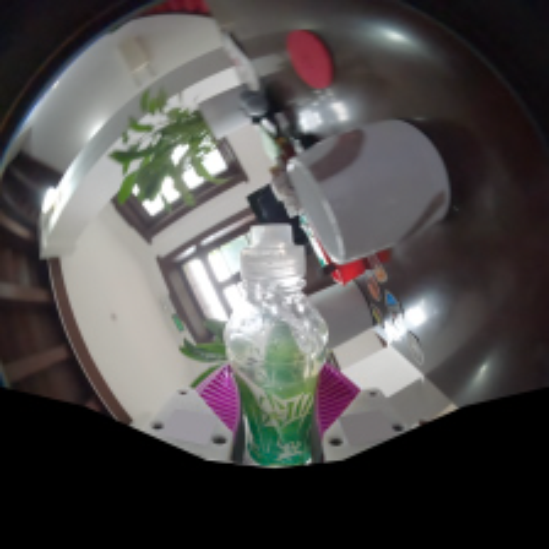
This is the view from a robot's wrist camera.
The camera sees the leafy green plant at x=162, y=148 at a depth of 1.8 feet.
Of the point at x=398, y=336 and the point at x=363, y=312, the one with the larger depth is the point at x=363, y=312.
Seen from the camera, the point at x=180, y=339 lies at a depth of 11.9 feet.
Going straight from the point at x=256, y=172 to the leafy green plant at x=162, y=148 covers 9.6 feet.
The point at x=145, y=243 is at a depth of 11.0 feet.
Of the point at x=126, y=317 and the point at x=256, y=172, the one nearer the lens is the point at x=126, y=317.
